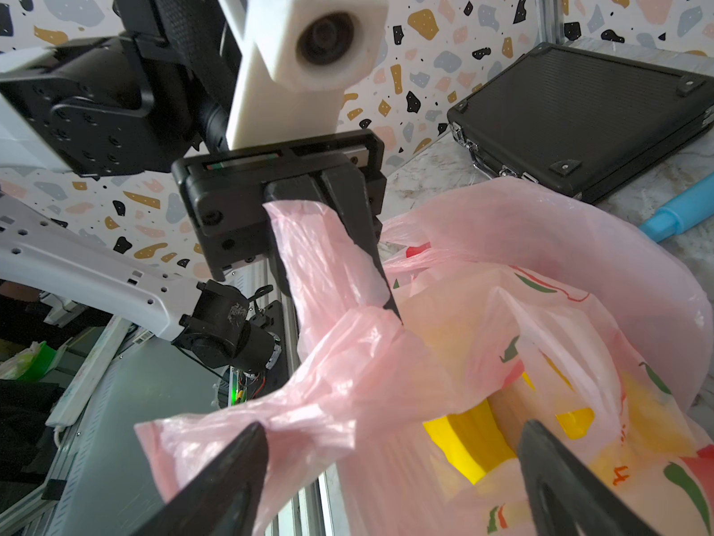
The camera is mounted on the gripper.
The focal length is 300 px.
Q1. What is the distance between the camera and the twist seen at [367, 357]?
A1. 3.6 inches

Q2. Tell me the up/down offset of the twist seen at [367, 357] relative to the end effector's line of sight in the wrist image.
A2. 0.9 inches up

